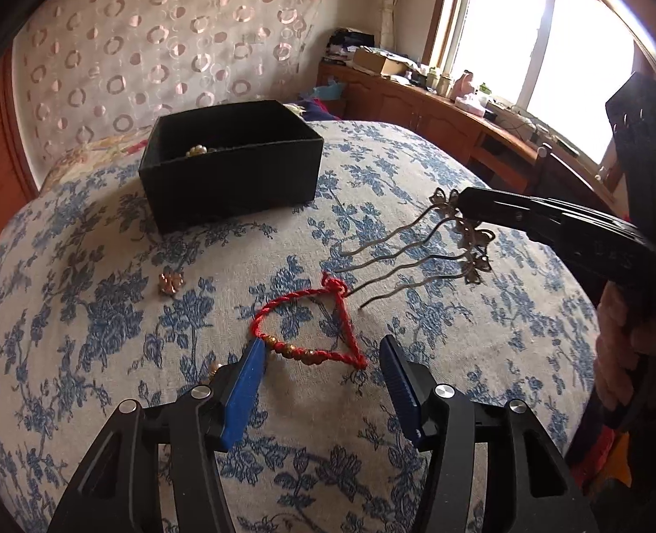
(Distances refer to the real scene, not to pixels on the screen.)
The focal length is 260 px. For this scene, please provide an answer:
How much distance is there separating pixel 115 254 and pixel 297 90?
2.210m

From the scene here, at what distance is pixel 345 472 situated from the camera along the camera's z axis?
9.1 centimetres

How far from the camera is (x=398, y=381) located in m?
0.083

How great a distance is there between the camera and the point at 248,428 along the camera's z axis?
99 millimetres

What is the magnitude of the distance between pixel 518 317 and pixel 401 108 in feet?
5.090

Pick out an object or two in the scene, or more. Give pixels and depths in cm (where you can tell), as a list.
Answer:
- black box [235, 178]: 16.2 cm
- small gold charm [171, 280]: 13.8 cm
- gold ring [214, 367]
- hair comb [477, 240]: 13.3 cm
- red cord bracelet [300, 353]

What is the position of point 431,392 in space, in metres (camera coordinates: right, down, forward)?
(0.033, 0.039, 0.071)

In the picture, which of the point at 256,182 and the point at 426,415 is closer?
the point at 426,415

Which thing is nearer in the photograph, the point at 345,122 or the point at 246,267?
the point at 246,267

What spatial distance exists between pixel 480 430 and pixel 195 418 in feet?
0.282

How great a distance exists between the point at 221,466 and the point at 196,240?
5.63 inches

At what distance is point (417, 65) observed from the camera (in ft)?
4.448

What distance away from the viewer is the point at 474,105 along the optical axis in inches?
41.06

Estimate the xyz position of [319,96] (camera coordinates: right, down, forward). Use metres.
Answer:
(-0.053, -1.182, 1.535)

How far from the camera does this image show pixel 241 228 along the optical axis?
0.592ft

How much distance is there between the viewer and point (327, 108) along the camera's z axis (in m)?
1.611

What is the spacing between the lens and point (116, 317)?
0.386 feet

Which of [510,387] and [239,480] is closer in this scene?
[239,480]
